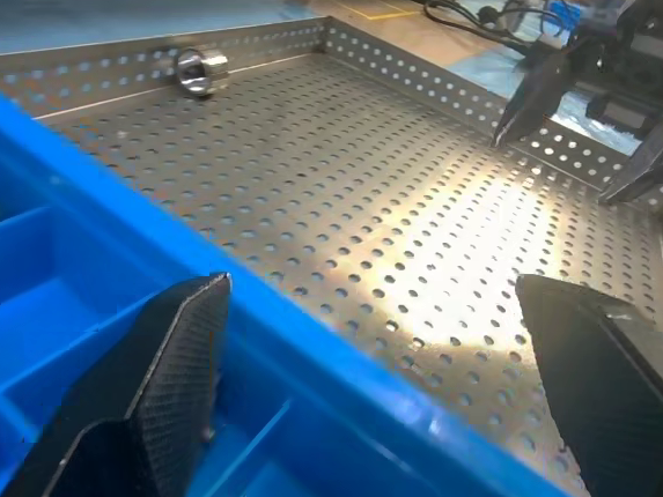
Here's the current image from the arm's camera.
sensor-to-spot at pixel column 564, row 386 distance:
8.5 centimeters.
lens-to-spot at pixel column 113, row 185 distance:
15.9 centimeters.
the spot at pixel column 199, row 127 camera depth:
31.4 centimeters.
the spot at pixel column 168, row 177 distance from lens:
25.9 centimeters.
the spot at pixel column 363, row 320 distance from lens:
22.2 centimeters.
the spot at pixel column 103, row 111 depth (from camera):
29.2 centimeters.
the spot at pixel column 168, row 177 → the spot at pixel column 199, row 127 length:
7.0 centimeters.
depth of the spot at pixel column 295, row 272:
23.0 centimeters.
